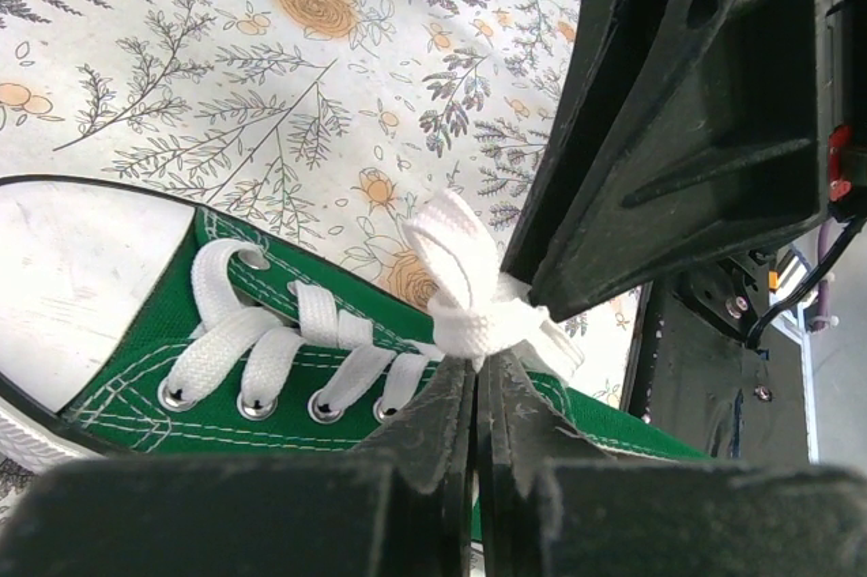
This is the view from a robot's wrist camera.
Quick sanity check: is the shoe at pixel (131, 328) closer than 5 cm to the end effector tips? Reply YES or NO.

NO

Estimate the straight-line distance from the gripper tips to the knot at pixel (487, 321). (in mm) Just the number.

30

